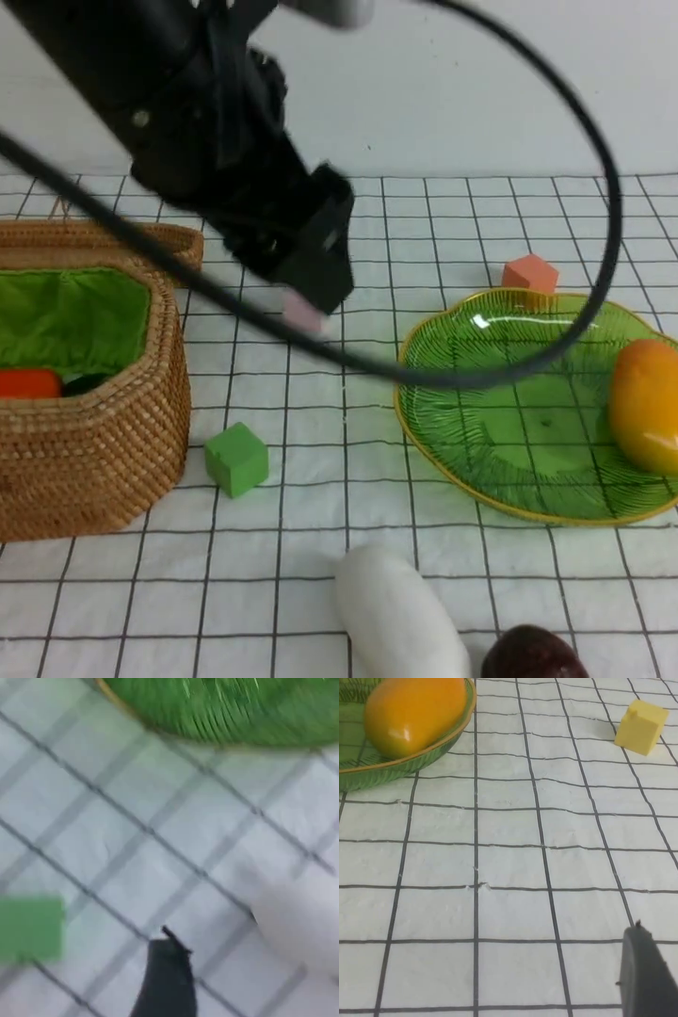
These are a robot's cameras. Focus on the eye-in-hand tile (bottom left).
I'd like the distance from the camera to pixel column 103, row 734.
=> Around 35.8 centimeters.
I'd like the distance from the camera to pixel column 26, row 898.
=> Around 31.5 centimeters.
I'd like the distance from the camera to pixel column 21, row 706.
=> Around 35.4 centimeters.
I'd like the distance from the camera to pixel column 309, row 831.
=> Around 36.7 centimeters.
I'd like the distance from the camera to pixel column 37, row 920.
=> Around 31.7 centimeters.
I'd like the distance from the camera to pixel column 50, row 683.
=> Around 35.8 centimeters.
